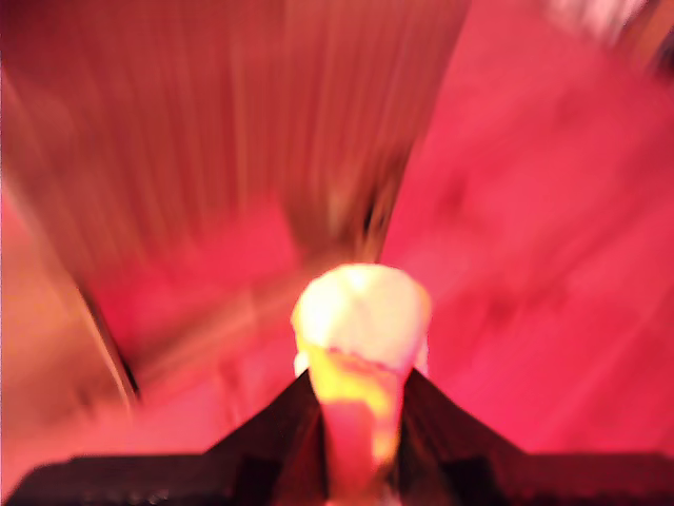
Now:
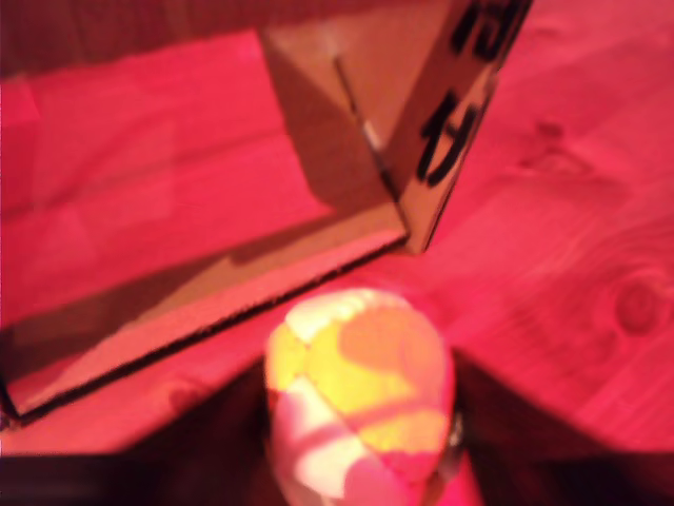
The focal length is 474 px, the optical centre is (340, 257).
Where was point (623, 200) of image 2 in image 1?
[497, 246]
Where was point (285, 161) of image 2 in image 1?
[277, 240]
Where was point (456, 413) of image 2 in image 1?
on the gripper
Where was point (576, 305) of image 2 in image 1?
[459, 316]
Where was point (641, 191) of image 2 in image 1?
[511, 239]
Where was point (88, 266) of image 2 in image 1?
[171, 308]
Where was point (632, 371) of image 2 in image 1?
[489, 355]
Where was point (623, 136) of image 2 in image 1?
[503, 200]
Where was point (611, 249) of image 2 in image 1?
[485, 280]
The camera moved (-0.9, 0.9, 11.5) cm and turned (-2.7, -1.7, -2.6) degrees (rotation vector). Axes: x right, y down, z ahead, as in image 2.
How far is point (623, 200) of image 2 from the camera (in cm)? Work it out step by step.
In image 1: (497, 246)
Lens distortion: small
With the camera's turn undone = (497, 246) rotated by (2.7, 1.7, 2.6) degrees = (514, 231)
Disparity in x = 514 - 623 = -109 px
Pixels from centre = 514 - 340 = 174 px
Depth = (focal length × move right - pixels from centre × move ahead) / disparity = (474 × (-0.9) - 174 × 11.5) / (-109) = (-426.6 - 2001) / (-109) = -2427.6 / (-109) = 22.3 cm
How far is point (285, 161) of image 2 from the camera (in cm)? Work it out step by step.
In image 1: (277, 240)
Lens distortion: small
With the camera's turn undone = (277, 240) rotated by (2.7, 1.7, 2.6) degrees = (292, 215)
Disparity in y = 215 - 161 = 54 px
Pixels from centre = 215 - 257 = -42 px
Depth = (focal length × move down - pixels from centre × move ahead) / disparity = (474 × 0.9 - (-42) × 11.5) / 54 = (426.6 - (-483)) / 54 = 909.6 / 54 = 16.8 cm
